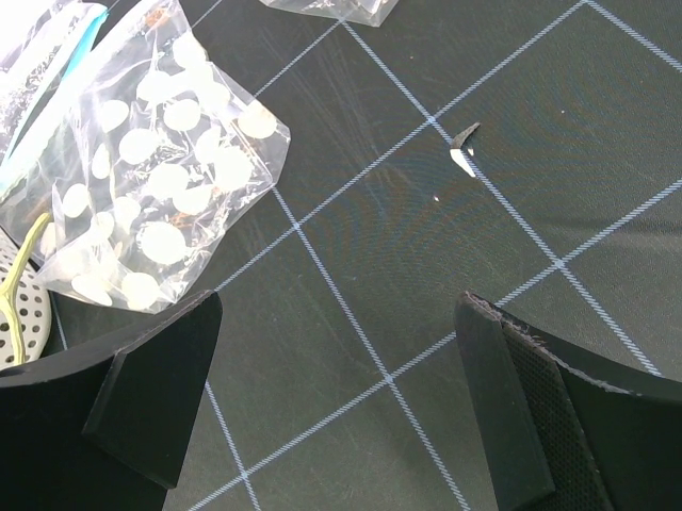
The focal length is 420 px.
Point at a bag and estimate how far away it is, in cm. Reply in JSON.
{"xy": [150, 151], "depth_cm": 31.7}
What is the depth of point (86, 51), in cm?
37.2
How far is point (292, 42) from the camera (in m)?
0.300
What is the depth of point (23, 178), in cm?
38.0
